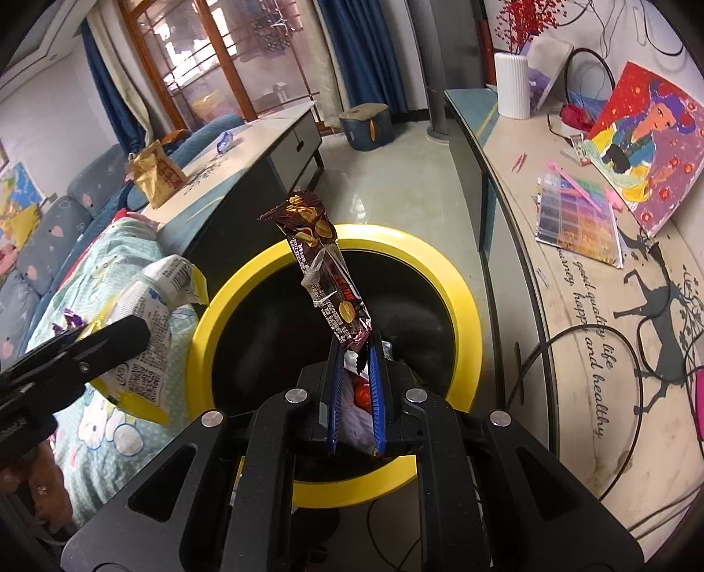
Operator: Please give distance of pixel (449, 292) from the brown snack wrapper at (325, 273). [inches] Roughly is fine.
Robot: about 5 inches
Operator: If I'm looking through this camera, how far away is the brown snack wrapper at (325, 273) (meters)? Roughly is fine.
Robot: about 0.11 meters
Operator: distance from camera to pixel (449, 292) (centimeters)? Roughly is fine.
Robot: about 21 centimeters
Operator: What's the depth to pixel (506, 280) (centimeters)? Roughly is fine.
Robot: about 45 centimeters
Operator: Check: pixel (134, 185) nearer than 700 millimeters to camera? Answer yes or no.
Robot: no
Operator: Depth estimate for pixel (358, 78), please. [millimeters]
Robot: about 1454 millimeters
